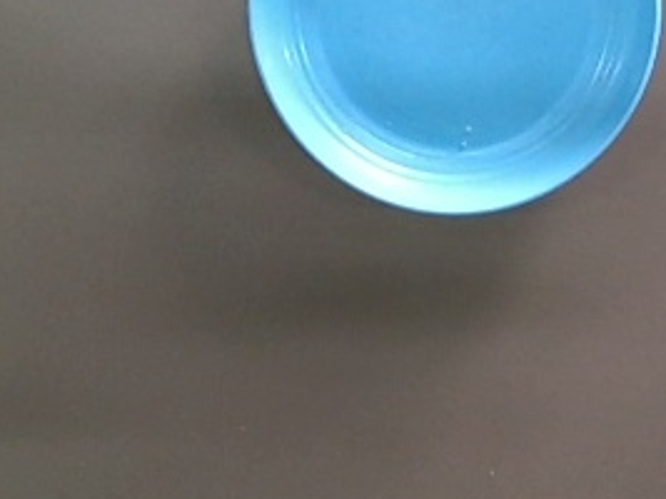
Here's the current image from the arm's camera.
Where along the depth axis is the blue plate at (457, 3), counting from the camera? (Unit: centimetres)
47.7cm.
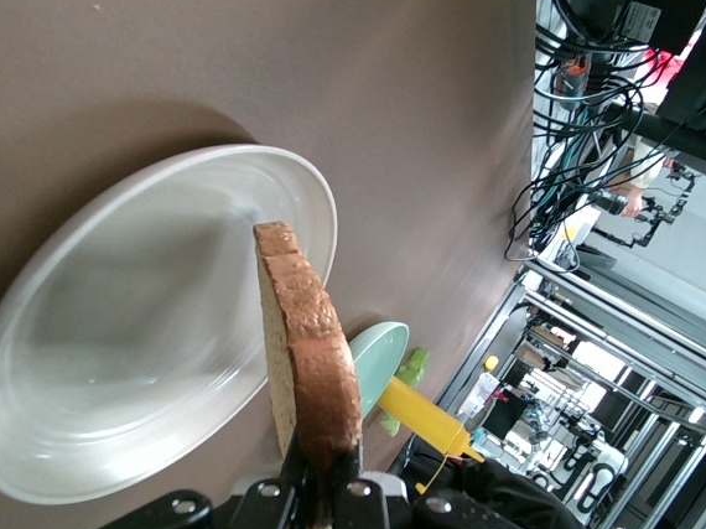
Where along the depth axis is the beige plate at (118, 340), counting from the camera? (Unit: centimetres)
21.9cm.
